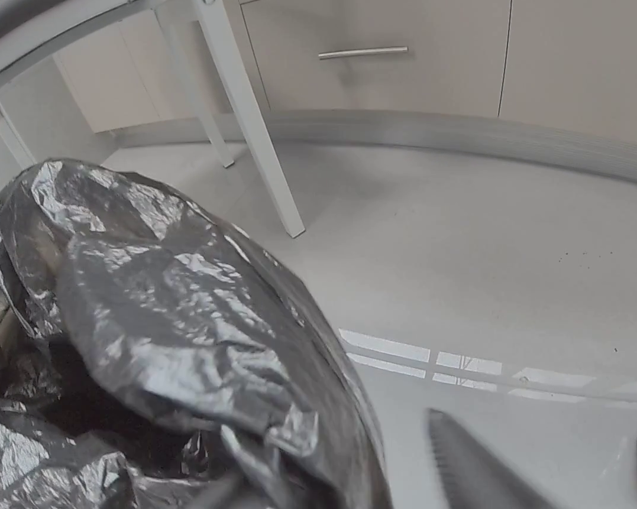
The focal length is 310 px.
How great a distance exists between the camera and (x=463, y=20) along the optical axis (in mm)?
345

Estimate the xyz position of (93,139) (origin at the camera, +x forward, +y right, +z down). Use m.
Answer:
(0.950, -0.820, -0.402)

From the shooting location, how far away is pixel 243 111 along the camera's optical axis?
1.147 feet

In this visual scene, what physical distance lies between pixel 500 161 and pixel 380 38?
0.333 meters

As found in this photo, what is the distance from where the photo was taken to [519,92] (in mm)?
382

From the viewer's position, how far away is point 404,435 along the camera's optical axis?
282mm

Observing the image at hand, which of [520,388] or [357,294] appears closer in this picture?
[520,388]

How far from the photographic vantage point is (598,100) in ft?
1.054

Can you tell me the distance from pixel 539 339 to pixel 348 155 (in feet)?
1.674

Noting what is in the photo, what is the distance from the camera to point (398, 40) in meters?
0.412

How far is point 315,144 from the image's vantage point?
0.702m

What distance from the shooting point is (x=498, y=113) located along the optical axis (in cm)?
42.6

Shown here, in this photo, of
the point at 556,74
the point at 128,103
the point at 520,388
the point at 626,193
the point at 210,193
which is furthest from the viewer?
the point at 128,103

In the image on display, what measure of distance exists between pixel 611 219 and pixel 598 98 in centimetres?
20.7

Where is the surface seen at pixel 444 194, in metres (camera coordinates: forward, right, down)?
(0.499, 0.218, -0.105)

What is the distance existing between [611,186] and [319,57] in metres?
0.600

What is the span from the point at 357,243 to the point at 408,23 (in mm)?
354

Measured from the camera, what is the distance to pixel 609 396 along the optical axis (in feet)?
0.761

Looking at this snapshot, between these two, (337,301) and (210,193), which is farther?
(210,193)

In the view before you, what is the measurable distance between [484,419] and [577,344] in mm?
154

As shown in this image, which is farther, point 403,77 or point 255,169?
point 255,169

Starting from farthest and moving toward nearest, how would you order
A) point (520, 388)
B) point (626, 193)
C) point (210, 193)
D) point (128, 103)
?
point (128, 103) > point (210, 193) > point (626, 193) > point (520, 388)

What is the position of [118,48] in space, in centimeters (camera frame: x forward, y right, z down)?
(62.7, -52.6, -51.2)
